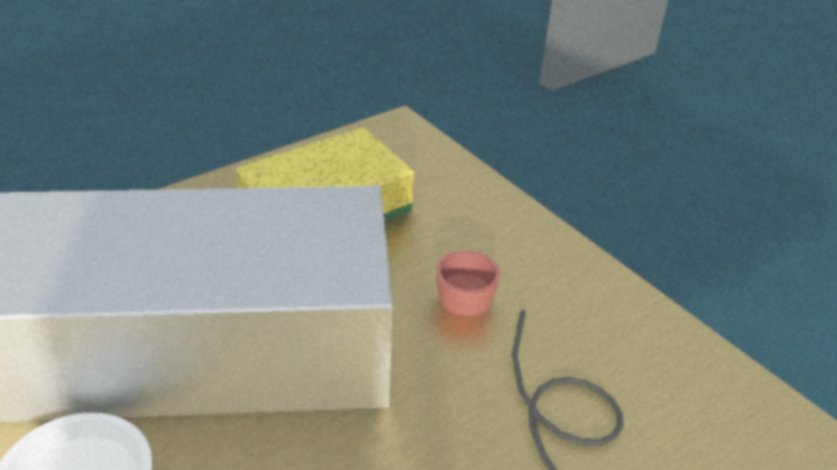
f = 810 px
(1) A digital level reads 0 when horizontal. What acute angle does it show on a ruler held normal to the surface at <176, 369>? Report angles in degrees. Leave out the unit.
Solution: 0
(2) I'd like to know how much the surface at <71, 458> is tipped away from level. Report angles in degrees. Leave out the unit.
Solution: 0
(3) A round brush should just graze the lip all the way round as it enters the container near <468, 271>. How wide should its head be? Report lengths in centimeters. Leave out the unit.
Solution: 3
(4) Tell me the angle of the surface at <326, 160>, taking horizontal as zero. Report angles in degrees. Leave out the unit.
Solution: 0
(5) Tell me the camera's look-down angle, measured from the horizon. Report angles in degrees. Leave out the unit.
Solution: 39
